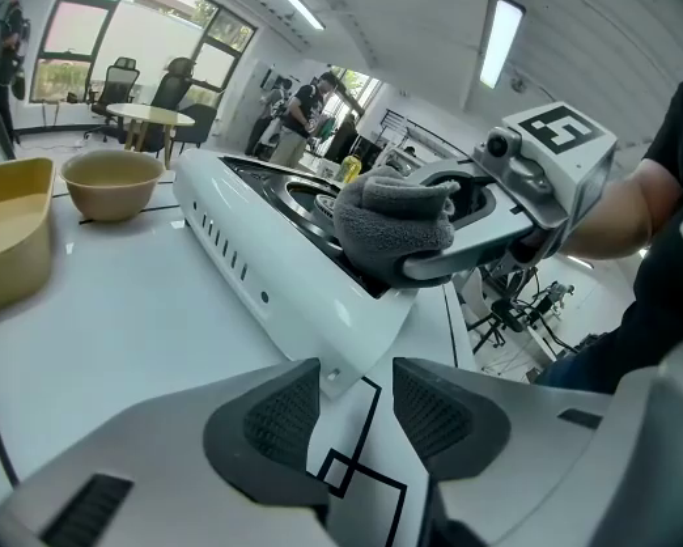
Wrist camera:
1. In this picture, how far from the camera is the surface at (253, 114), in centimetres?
331.8
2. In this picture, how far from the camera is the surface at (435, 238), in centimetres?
10.8
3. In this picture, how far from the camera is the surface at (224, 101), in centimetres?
298.7
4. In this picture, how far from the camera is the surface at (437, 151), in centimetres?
293.0
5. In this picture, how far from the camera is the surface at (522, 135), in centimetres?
9.7
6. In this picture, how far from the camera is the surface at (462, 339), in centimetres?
36.0
